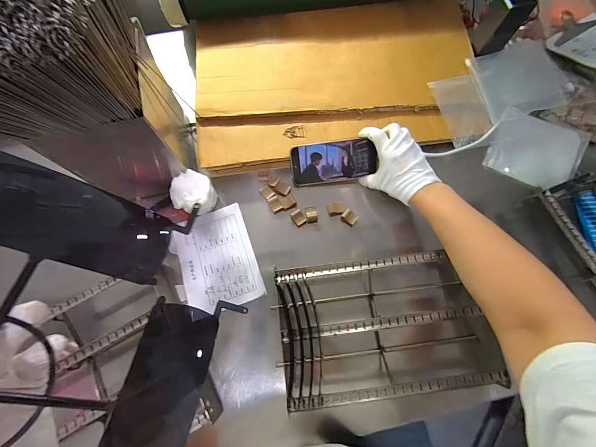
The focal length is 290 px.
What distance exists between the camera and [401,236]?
0.55 metres

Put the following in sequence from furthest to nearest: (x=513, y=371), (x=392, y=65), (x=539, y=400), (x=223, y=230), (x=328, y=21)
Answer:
(x=328, y=21) > (x=392, y=65) > (x=223, y=230) > (x=513, y=371) > (x=539, y=400)

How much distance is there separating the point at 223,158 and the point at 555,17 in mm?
795

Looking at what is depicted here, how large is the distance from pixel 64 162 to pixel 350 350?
529mm

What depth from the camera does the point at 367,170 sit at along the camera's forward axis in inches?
20.96

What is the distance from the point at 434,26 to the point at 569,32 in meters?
0.30

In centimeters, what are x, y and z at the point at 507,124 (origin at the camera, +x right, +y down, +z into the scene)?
(41.2, -19.5, 56.1)

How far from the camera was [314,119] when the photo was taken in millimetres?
562

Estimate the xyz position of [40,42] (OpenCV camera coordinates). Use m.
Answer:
(-0.213, -0.150, 0.237)

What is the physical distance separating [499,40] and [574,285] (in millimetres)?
524

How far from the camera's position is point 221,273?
0.49 m

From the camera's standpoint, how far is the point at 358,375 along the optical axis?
1.567ft

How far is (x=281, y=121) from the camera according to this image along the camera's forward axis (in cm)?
55.9

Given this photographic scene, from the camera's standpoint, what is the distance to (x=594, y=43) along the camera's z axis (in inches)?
23.60

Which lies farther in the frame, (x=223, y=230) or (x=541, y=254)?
(x=541, y=254)

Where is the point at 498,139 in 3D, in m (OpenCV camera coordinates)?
(0.396, -0.167, 0.565)

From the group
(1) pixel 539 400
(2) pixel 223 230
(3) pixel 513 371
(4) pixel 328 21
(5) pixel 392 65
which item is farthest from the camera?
(4) pixel 328 21

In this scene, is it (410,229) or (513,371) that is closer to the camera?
(513,371)

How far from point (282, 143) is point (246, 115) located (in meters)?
0.09

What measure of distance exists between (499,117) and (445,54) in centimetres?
17.1

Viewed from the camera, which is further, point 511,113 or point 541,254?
point 541,254

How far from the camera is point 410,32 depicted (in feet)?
2.04

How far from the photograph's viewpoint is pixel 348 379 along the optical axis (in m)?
0.48
